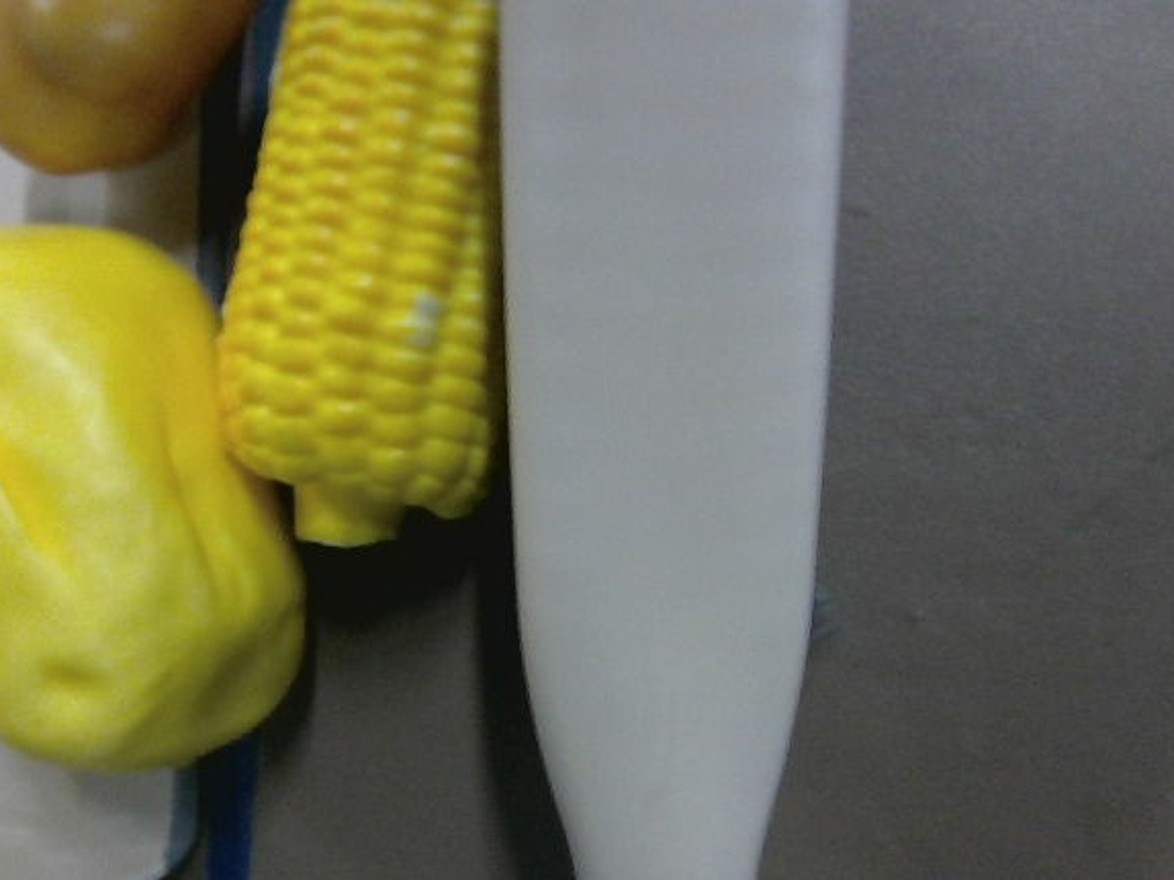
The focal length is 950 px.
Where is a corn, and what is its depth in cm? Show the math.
Pixel: (356, 353)
Edges: (233, 274), (491, 271)
Span in the image = sqrt((491 - 233)^2 + (274 - 271)^2) = 258 px
Actual span ≈ 4.0 cm
Depth = focal length * actual span / span in the image = 950 * 4.0 / 258 = 14.7 cm
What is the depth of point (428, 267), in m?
0.134
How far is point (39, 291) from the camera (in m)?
0.138
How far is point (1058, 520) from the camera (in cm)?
16.4
